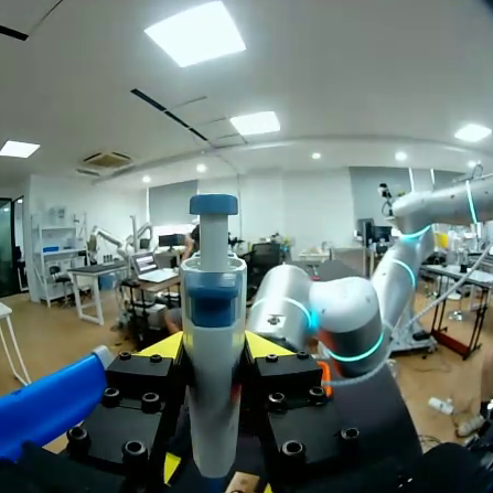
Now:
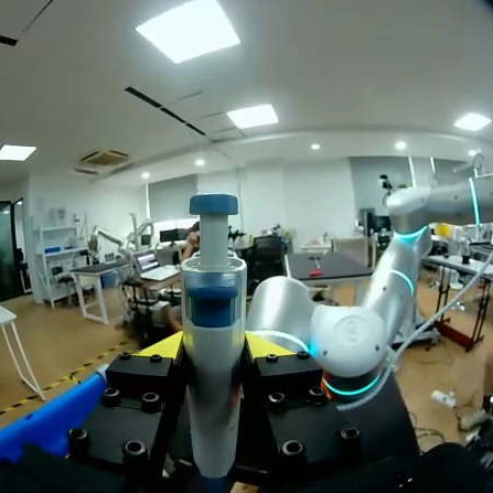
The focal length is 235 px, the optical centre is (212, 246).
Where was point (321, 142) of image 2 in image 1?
[322, 151]
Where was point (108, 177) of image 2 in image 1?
[110, 179]
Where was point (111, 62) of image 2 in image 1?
[119, 63]
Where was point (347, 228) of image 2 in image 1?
[346, 238]
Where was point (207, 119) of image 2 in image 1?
[210, 125]
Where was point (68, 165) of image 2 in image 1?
[71, 165]
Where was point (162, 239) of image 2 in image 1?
[161, 244]
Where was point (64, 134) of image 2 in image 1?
[68, 133]
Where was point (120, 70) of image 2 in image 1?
[126, 71]
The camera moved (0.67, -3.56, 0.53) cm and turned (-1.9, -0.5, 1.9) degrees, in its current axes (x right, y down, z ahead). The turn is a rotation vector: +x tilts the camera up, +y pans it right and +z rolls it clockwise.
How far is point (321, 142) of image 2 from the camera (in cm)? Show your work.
Same point in image 1: (322, 151)
Lens distortion: too large to triangulate
Depth by eye ≈ 359.5 cm
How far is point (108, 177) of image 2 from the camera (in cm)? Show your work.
Same point in image 1: (110, 179)
Lens distortion: too large to triangulate
Depth by eye ≈ 460.9 cm
